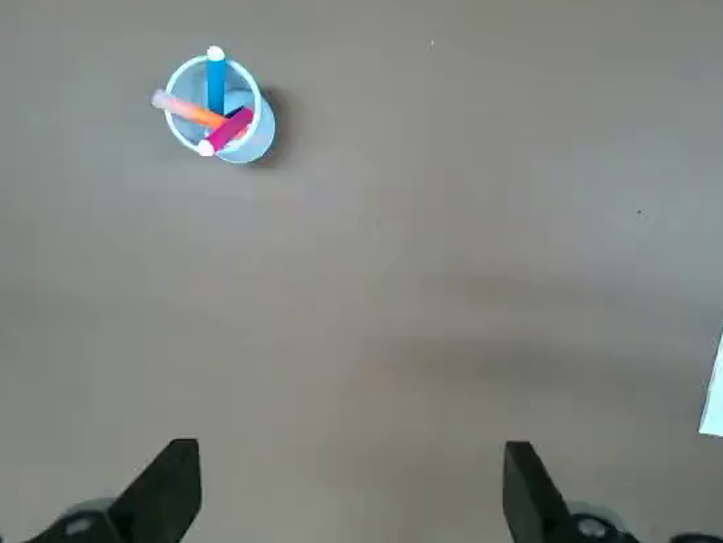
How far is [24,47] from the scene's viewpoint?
587 millimetres

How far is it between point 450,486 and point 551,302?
0.845 feet

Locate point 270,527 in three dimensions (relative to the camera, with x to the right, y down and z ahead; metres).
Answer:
(-0.114, 0.320, 0.641)

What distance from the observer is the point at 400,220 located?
1.950 feet

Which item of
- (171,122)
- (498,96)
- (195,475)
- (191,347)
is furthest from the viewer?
(191,347)

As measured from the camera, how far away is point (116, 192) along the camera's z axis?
601 millimetres

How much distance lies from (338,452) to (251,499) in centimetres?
12.4

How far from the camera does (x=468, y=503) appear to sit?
630 millimetres

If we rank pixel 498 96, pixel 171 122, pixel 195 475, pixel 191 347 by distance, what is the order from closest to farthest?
pixel 195 475 < pixel 171 122 < pixel 498 96 < pixel 191 347

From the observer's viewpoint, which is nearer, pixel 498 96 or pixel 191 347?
pixel 498 96

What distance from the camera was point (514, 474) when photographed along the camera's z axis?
0.404 feet

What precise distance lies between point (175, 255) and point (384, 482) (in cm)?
37.0

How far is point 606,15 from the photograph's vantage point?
0.561 m

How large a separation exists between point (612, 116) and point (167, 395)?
2.007 feet

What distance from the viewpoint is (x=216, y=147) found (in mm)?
483

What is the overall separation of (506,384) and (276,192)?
352mm

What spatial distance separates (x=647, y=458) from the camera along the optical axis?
0.615 meters

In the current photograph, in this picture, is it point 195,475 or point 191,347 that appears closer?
point 195,475

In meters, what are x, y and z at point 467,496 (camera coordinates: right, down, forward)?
(0.131, 0.280, 0.629)

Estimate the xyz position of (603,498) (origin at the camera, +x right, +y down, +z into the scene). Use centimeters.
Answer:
(30.1, 28.3, 62.3)

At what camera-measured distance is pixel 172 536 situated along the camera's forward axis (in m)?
0.124

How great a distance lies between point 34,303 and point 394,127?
1.533 feet
